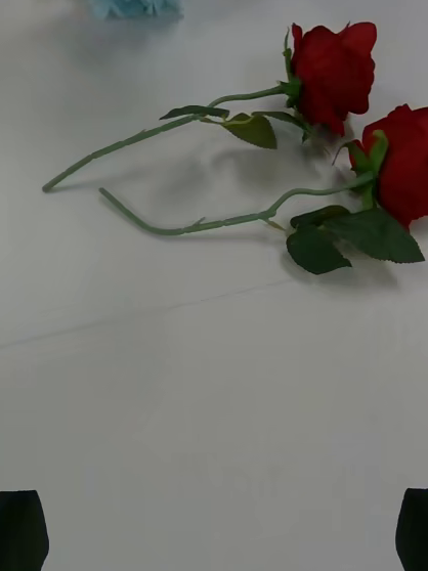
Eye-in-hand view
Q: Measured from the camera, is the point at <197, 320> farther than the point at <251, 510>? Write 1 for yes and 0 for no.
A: 1
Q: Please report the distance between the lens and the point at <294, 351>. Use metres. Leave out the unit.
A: 0.298
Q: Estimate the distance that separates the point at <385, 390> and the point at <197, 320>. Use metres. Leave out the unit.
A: 0.146
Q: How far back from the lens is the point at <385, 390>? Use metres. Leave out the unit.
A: 0.280
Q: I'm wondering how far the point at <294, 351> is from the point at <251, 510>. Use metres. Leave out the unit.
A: 0.113
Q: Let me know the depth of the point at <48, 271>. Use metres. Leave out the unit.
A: 0.347
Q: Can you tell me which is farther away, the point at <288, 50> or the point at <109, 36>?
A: point at <109, 36>
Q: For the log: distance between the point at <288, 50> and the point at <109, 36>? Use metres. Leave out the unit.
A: 0.224
